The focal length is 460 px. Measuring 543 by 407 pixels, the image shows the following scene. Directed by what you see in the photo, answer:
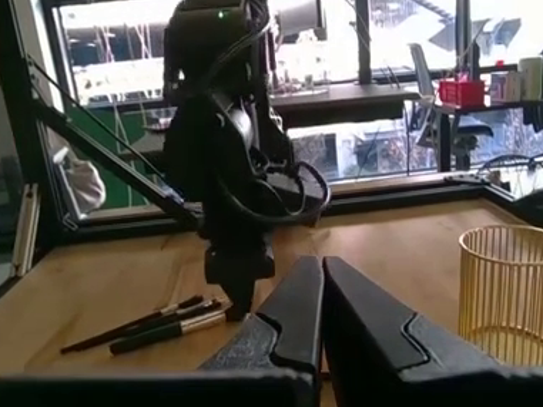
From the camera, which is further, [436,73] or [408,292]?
[436,73]

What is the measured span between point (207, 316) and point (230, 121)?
0.253 metres

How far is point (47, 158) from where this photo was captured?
2.342 ft

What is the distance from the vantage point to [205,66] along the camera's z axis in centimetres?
35.6

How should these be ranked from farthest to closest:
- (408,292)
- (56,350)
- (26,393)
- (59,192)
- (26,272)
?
(59,192) → (26,272) → (408,292) → (56,350) → (26,393)

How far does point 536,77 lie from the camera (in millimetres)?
2265

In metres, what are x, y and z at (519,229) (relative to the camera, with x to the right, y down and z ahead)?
(0.207, 0.022, 0.381)

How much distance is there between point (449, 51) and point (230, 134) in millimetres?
3410

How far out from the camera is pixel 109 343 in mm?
470

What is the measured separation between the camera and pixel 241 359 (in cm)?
6.1

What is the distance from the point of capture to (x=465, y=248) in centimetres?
36.0

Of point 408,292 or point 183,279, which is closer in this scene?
point 408,292

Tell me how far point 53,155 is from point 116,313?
336mm

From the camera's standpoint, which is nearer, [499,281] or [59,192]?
[499,281]

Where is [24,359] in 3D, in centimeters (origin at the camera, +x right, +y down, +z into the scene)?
(-24.0, 15.2, 45.8)

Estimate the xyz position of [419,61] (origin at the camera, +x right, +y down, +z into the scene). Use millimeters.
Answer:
(993, -950, 3054)

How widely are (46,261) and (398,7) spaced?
317.1 centimetres

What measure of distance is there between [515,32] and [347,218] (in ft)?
10.650

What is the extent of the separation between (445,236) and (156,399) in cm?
65.5

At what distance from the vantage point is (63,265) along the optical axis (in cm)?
67.6

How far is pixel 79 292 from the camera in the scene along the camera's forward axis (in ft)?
1.929

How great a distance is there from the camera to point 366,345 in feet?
0.229

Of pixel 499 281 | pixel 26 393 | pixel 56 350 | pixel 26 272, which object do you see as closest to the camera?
pixel 26 393
